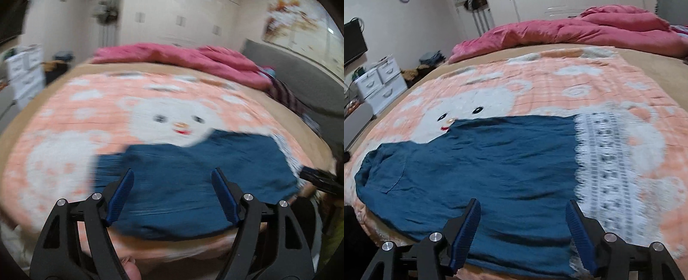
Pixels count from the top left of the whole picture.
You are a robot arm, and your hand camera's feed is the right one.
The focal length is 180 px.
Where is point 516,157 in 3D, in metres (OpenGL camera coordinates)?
(0.001, -0.023, -0.231)

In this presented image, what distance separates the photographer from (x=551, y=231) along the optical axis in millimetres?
144

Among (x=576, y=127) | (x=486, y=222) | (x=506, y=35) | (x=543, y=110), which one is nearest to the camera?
(x=486, y=222)

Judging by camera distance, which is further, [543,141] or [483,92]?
[483,92]

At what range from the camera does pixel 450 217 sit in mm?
189

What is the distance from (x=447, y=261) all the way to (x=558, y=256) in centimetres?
10.9

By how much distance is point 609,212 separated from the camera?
0.137 metres

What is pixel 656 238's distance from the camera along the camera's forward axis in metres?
0.110

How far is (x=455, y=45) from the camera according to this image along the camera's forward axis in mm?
2955

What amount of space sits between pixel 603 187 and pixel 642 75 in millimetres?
418

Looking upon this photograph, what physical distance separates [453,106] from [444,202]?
33.6 centimetres

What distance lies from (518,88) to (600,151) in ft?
1.014

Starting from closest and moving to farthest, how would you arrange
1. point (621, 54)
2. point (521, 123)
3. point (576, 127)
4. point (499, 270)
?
point (499, 270)
point (576, 127)
point (521, 123)
point (621, 54)

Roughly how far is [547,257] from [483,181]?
125 millimetres

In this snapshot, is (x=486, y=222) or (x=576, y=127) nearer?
(x=486, y=222)

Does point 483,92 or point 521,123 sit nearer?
point 521,123

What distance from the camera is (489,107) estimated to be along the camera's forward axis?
408mm

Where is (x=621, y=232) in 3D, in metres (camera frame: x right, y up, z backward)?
(0.098, -0.084, -0.124)

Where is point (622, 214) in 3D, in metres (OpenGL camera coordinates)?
(0.104, -0.070, -0.134)

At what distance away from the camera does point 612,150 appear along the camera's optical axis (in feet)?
0.597

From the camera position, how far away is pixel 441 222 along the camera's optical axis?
188 millimetres

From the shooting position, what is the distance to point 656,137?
20.4 cm

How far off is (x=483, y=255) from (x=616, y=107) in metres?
0.318
